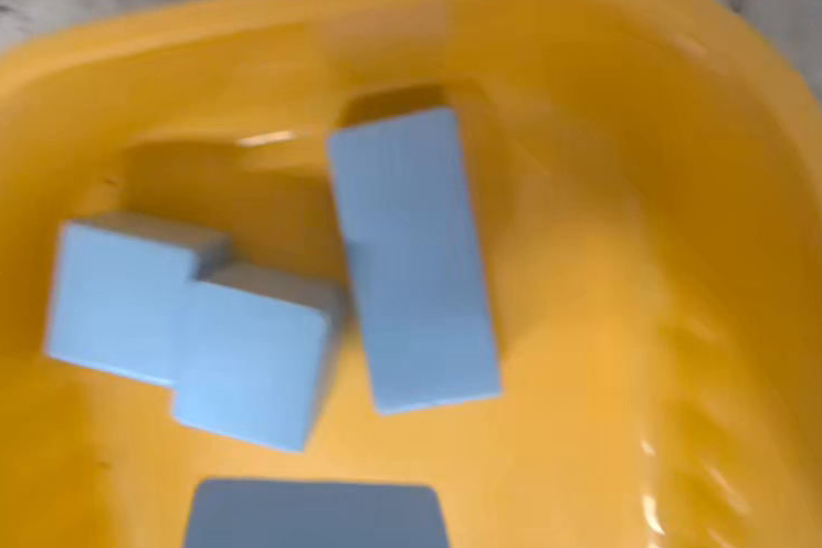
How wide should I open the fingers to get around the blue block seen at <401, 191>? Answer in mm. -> 29 mm
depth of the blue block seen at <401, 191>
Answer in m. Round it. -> 0.16 m
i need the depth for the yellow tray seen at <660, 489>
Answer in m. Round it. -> 0.17 m
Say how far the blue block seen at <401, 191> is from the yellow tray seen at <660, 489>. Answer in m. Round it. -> 0.09 m
